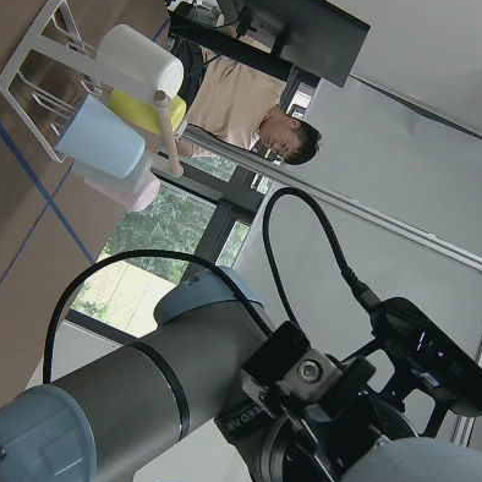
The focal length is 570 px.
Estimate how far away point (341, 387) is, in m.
0.302
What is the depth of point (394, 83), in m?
2.895
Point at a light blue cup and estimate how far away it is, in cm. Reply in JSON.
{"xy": [98, 140], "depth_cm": 63.8}
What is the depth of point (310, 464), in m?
0.329
